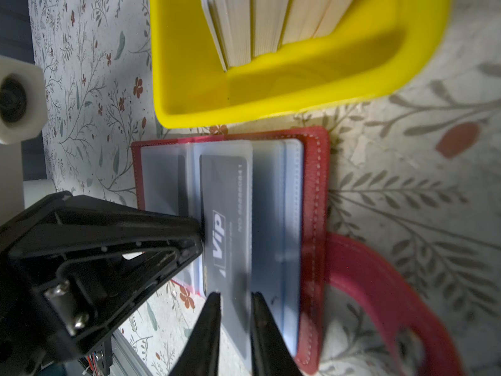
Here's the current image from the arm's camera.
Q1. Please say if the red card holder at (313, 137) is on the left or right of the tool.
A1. right

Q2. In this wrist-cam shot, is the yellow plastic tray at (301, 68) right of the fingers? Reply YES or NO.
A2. YES

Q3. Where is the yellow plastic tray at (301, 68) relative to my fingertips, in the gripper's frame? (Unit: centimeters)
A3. right: 3 centimeters, then up: 9 centimeters, then forward: 4 centimeters

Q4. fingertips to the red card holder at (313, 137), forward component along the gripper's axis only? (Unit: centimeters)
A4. 2 centimeters

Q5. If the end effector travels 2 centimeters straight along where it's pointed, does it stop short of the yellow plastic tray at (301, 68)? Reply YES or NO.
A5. YES

